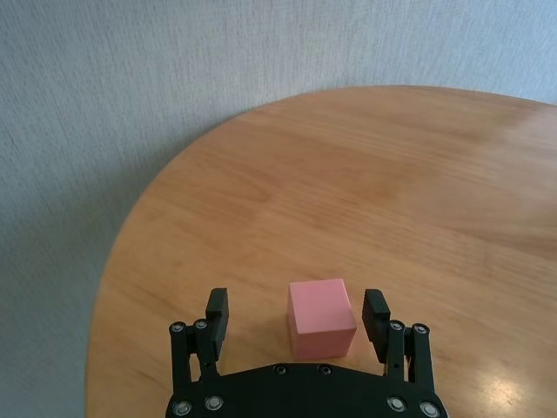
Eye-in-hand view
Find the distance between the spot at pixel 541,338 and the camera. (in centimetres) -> 19.7cm
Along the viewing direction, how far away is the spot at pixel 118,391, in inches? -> 6.8in
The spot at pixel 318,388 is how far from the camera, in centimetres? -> 10.2cm
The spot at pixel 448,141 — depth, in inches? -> 14.3in
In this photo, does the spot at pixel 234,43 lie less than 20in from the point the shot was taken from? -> yes
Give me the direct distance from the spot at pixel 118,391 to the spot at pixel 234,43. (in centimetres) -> 33.1cm
